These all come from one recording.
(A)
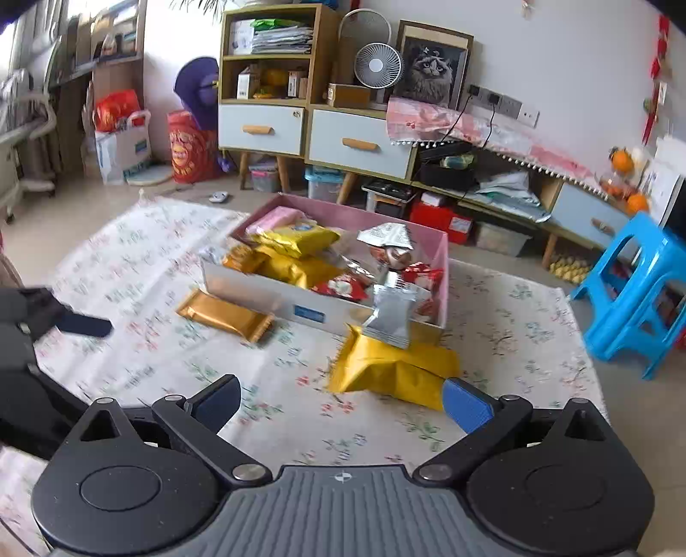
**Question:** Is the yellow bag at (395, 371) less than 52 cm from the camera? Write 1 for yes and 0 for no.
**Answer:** 1

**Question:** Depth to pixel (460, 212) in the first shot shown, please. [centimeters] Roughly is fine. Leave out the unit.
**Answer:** 108

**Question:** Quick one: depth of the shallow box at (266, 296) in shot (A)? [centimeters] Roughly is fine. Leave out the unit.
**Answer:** 31

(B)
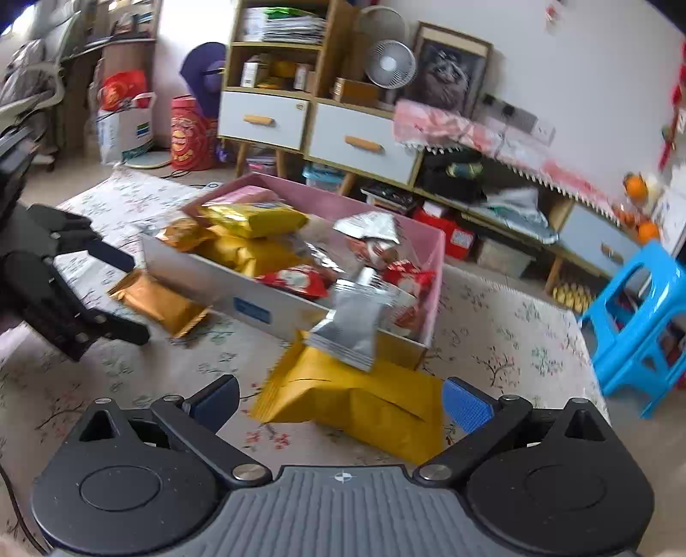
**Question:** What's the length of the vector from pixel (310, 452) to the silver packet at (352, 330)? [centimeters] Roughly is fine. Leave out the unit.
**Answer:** 8

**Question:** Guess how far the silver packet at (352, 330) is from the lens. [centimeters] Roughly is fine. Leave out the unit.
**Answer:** 18

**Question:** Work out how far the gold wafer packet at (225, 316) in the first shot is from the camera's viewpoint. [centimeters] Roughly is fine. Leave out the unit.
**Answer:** 31

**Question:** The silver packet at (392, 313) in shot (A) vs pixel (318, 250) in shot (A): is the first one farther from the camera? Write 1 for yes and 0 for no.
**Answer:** 0

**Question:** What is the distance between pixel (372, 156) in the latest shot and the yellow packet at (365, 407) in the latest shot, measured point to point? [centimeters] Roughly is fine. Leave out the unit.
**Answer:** 97

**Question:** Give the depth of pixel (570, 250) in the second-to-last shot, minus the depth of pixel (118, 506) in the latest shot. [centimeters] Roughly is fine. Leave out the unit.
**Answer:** 106

